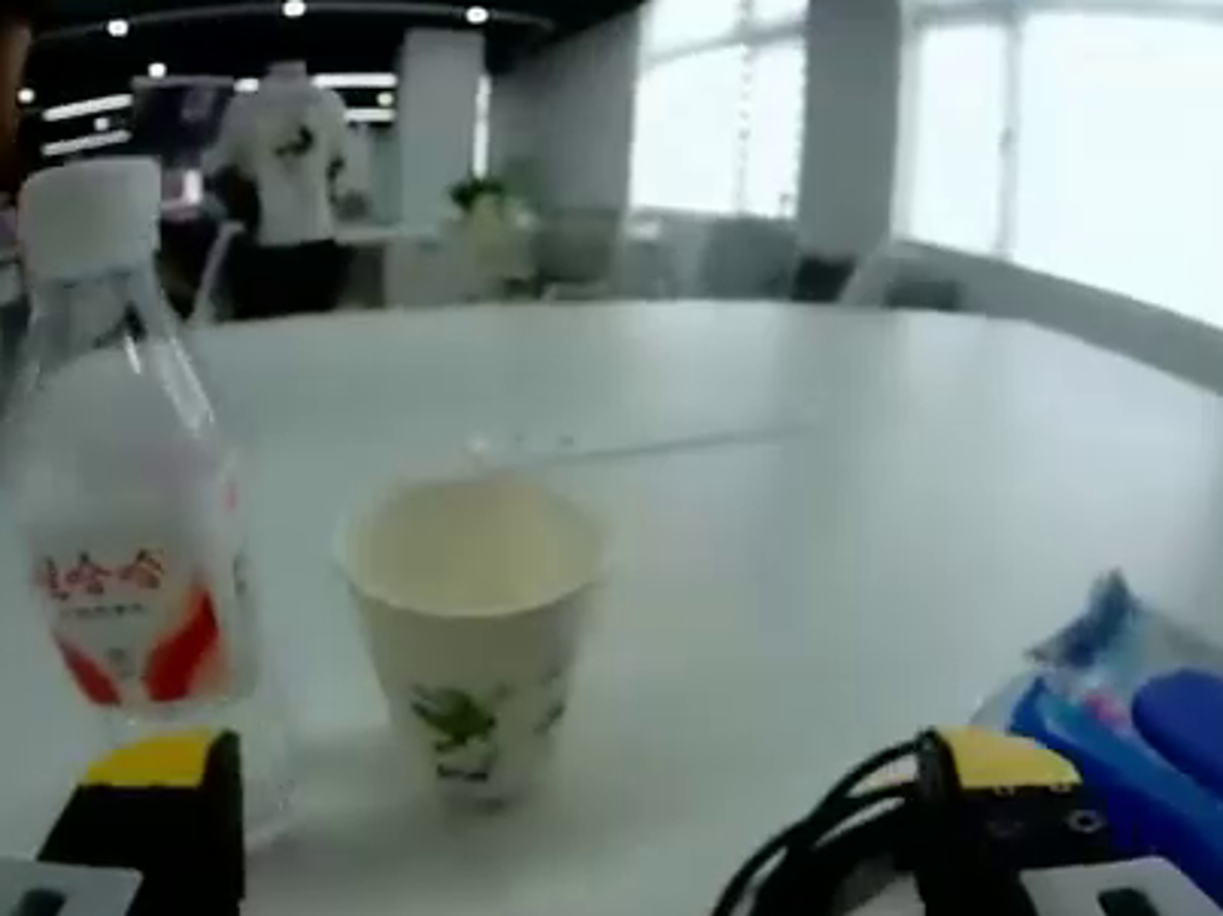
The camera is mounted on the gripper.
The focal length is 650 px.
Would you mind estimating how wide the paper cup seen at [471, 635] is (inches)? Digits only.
2.2
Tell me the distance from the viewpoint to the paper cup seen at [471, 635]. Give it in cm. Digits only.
13.9
